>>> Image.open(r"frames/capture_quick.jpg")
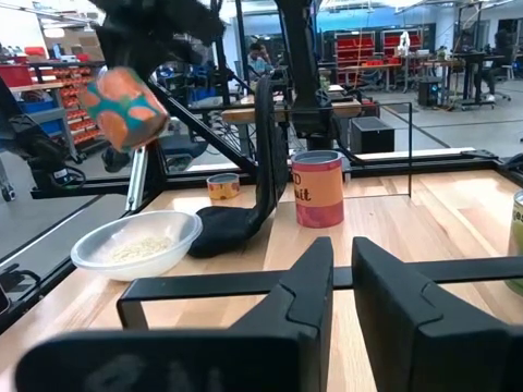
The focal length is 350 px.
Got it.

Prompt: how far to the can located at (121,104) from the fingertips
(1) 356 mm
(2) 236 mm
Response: (1)

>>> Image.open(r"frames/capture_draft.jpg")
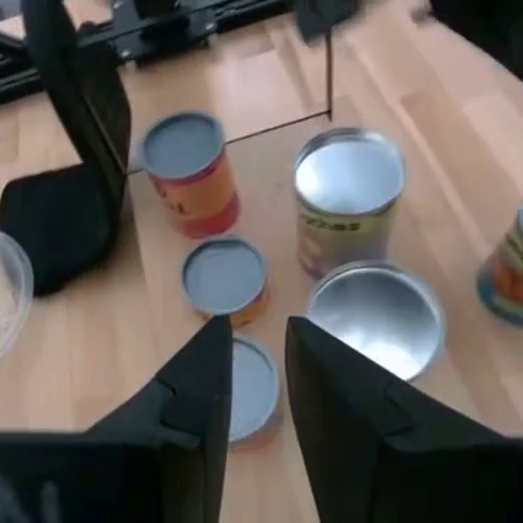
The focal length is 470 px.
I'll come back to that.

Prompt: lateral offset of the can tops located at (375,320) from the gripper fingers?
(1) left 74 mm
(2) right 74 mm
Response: (2)

